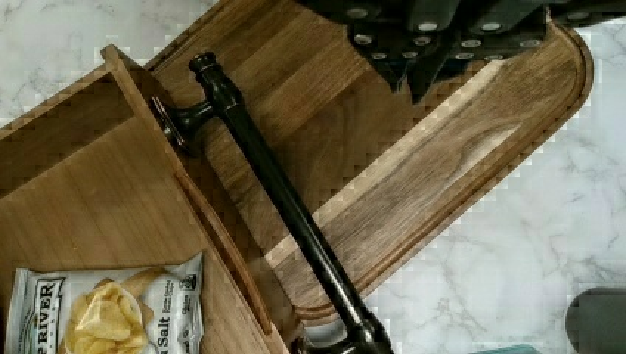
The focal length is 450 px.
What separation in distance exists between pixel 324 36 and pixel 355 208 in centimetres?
17.6

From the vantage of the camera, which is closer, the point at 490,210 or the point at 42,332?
the point at 42,332

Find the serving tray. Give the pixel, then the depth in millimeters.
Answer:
(456, 148), 435 millimeters

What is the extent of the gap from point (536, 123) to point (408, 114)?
0.394 feet

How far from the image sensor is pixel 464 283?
43.1cm

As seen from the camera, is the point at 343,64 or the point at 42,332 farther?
the point at 343,64

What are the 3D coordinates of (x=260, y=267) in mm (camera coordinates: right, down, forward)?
(-50, 82, 388)

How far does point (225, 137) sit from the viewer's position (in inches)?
17.66

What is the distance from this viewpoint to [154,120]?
35.6 cm

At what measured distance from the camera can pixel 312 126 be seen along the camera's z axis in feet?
1.469

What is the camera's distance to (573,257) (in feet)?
1.406

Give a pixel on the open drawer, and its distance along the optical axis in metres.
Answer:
[89,199], 0.432 metres

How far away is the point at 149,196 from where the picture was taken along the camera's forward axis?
0.429m

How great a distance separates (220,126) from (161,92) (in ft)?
0.208

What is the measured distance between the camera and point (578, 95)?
0.433 meters

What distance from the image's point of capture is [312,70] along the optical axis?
45.5cm

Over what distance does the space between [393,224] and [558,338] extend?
0.183 m

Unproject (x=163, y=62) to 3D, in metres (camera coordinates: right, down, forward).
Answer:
(-0.160, -0.112, 0.466)
